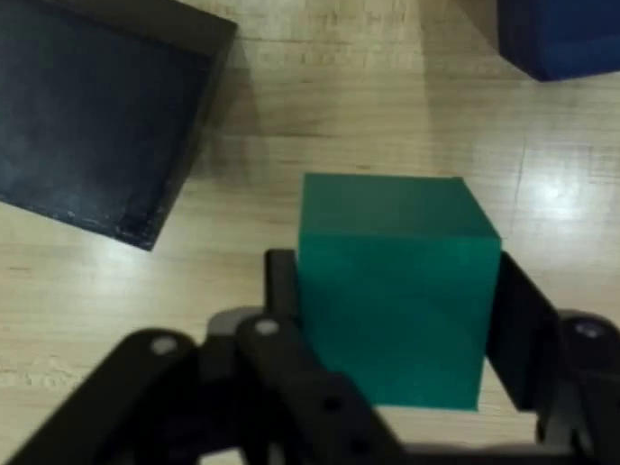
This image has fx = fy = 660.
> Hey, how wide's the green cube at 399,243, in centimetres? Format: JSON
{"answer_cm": 4.3}
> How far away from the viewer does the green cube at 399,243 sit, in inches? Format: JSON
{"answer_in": 5.7}
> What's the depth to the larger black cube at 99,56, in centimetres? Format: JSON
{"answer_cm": 18.4}
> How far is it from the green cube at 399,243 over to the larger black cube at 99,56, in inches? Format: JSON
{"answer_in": 3.9}
